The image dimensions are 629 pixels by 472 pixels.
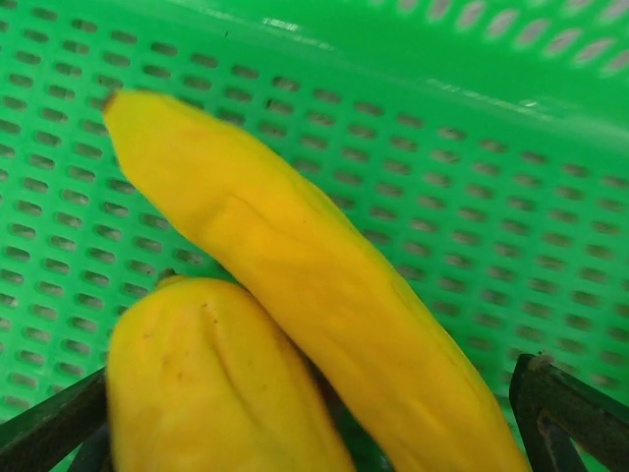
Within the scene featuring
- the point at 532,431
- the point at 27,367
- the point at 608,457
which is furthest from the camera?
the point at 27,367

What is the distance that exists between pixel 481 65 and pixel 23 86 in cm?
12.3

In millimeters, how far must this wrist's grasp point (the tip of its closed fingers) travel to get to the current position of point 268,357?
24

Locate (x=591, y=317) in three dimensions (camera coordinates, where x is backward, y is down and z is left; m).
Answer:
(-0.103, 0.022, -0.074)

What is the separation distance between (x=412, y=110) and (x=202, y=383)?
0.274 feet

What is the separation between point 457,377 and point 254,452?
1.61 inches

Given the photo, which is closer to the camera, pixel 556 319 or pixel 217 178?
pixel 217 178

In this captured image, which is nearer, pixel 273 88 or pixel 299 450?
pixel 299 450

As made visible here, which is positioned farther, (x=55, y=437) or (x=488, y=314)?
(x=488, y=314)

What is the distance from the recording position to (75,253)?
105 mm

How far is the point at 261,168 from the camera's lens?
8.0 cm

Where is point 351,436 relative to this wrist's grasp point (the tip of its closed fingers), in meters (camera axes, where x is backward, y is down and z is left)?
(-0.007, 0.019, -0.007)

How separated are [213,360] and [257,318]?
1.3 cm

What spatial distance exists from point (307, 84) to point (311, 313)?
6.2 centimetres

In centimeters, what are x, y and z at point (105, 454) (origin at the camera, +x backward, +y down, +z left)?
(-8.1, 4.6, 4.5)

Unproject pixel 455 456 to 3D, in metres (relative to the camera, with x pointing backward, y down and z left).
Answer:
(-0.073, 0.042, -0.026)

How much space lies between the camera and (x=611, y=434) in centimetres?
6.2

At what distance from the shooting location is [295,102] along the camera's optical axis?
0.104m

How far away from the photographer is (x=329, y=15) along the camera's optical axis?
0.307 ft

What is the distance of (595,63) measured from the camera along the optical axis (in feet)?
0.292

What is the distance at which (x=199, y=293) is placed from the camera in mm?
81

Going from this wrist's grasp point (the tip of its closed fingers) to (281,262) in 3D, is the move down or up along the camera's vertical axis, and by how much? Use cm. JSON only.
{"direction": "up", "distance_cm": 3.0}

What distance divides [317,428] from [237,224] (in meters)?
0.044

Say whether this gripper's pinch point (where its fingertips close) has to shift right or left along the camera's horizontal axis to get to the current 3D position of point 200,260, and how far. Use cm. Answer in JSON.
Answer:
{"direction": "left", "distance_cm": 3.4}

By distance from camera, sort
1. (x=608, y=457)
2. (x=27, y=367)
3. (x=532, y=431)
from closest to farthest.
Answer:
1. (x=608, y=457)
2. (x=532, y=431)
3. (x=27, y=367)

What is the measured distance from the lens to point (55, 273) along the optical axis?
0.345 feet

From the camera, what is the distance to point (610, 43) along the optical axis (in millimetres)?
84
